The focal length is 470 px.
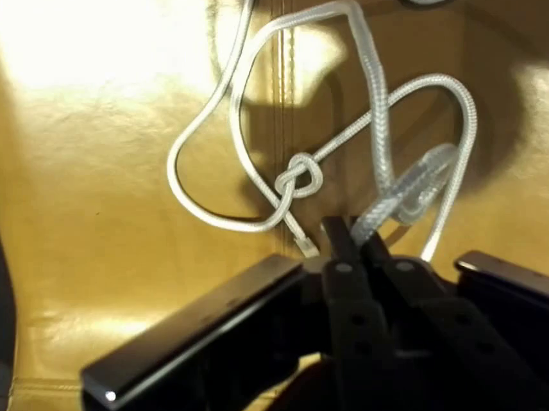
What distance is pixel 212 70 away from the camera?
0.285 metres

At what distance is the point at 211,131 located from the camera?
299mm

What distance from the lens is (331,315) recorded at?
0.100 metres

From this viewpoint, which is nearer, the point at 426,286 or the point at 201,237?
the point at 426,286

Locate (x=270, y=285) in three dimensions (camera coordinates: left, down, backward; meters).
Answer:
(0.001, 0.020, -0.117)

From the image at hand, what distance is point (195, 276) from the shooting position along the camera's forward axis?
0.339m

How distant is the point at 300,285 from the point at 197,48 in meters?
0.204

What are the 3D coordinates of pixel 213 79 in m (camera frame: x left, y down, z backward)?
(0.038, -0.077, -0.287)

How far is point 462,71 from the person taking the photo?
0.869 feet

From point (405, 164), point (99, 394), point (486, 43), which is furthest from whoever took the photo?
point (405, 164)

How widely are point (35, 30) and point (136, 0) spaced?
0.223ft

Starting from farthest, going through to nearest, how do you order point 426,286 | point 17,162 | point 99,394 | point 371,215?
point 17,162, point 371,215, point 426,286, point 99,394

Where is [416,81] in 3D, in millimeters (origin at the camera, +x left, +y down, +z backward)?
(-81, -71, -268)

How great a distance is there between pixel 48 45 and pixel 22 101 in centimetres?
4.2

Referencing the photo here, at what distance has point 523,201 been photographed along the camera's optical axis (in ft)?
0.936

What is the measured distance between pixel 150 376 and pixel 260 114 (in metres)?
0.222

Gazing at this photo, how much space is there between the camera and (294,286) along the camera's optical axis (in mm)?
119

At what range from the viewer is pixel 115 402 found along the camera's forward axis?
8.1cm

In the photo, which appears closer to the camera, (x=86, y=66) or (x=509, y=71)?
(x=509, y=71)

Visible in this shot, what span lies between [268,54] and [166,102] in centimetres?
7.1

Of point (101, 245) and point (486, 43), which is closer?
point (486, 43)

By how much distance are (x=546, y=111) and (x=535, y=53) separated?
0.033 m

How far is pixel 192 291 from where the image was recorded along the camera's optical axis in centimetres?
34.4
